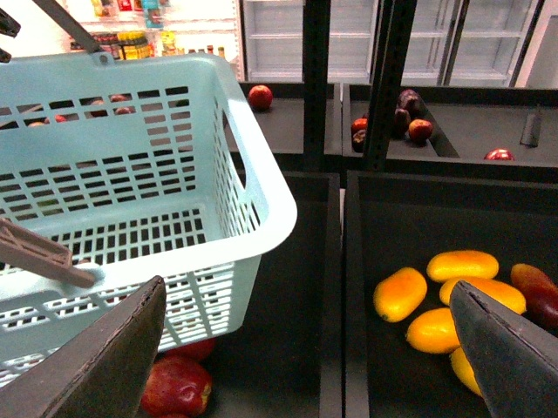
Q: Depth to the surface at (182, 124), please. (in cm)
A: Approximately 42.2 cm.
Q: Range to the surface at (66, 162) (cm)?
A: Approximately 41.0 cm.
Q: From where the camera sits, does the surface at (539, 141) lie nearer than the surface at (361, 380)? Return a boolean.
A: False
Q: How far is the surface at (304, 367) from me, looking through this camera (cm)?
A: Approximately 49.4 cm.
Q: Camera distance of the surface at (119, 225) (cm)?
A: Approximately 47.1 cm.
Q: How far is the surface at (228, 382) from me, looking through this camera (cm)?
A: Approximately 47.5 cm.
